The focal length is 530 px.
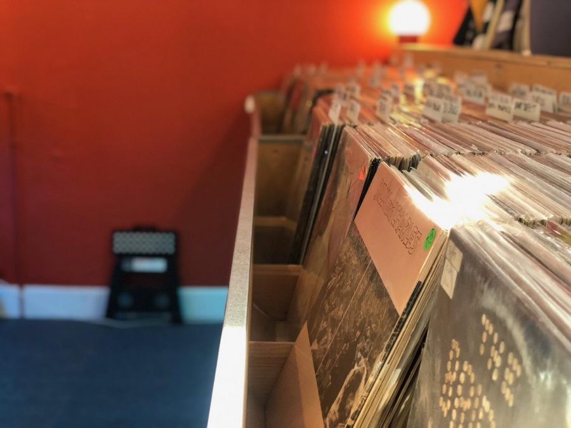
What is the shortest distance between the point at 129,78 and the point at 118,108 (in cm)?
17

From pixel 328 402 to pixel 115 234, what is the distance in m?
2.58

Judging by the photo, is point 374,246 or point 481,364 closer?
point 481,364

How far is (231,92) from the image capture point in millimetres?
2939

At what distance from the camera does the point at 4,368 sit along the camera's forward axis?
269 centimetres

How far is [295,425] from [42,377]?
224 cm

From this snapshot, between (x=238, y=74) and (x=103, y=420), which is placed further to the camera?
(x=238, y=74)

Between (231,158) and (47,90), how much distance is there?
3.41 ft

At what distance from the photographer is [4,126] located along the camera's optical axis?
2871 mm

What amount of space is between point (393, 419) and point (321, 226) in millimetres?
534

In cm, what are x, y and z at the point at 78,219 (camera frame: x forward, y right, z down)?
(310, -120, 3)

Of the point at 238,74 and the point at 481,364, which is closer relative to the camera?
the point at 481,364

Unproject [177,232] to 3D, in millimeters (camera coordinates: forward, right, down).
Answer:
(3162, -639, 109)

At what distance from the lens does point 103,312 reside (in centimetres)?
325

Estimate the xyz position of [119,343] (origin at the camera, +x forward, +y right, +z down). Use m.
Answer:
(2.98, -0.93, 0.72)

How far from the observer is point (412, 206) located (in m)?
0.63

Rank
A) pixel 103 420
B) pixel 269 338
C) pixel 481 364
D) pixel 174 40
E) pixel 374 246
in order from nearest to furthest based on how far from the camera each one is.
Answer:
pixel 481 364 < pixel 374 246 < pixel 269 338 < pixel 103 420 < pixel 174 40

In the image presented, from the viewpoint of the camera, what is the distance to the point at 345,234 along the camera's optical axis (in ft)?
3.03

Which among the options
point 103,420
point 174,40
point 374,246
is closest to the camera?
point 374,246

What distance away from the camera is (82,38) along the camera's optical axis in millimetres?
2777

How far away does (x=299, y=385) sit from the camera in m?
0.85

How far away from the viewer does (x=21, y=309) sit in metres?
3.21

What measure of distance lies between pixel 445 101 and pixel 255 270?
584 millimetres
